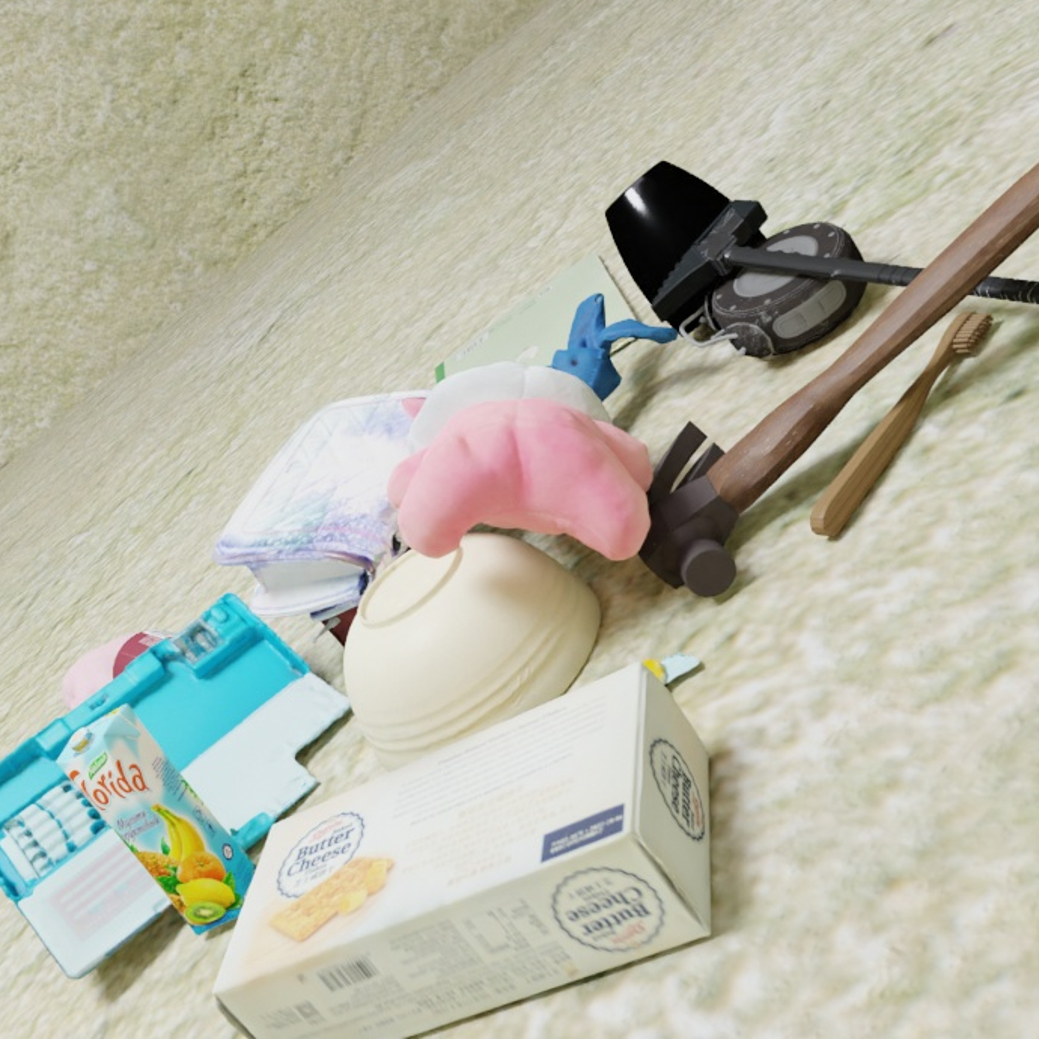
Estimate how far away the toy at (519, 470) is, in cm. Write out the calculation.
Endpoints: (391, 475), (651, 480)
True size ≈ 14.2 cm
Size in the image = √((651 − 391)² + (480 − 475)²) = 260 px
Focal length ≈ 1380 px
Depth = focal length × true size / size in the image = 1380 × 14.2 / 260 = 75.4 cm
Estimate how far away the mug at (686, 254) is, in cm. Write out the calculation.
Endpoints: (758, 202), (654, 313)
True size ≈ 10.4 cm
Size in the image = √((758 − 654)² + (313 − 202)²) = 152 px
Depth = focal length × true size / size in the image = 1380 × 10.4 / 152 = 94.4 cm
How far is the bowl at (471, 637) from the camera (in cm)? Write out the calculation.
Endpoints: (347, 697), (592, 590)
True size ≈ 14.5 cm
Size in the image = √((592 − 347)² + (697 − 590)²) = 267 px
Depth = focal length × true size / size in the image = 1380 × 14.5 / 267 = 74.9 cm
